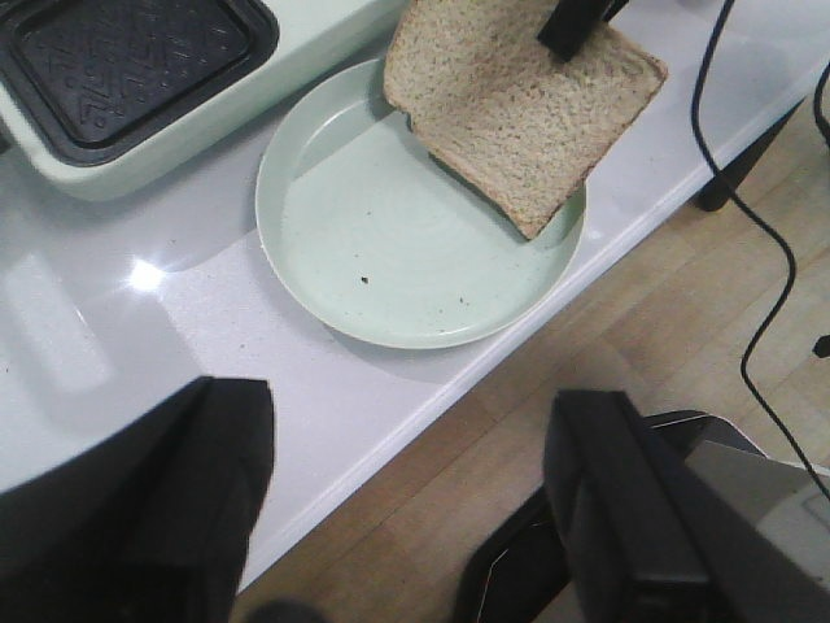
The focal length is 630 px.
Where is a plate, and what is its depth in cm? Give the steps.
Location: (384, 245)
Opposite edges: (273, 140), (532, 307)
Size in the image = √((532 − 273)² + (307 − 140)²) = 308 px
Actual size ≈ 17.6 cm
Distance from the camera = focal length × actual size ÷ size in the image = 630 × 17.6 ÷ 308 = 36.0 cm
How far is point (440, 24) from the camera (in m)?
0.347
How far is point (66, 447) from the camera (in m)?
0.333
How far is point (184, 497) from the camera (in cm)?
8.2
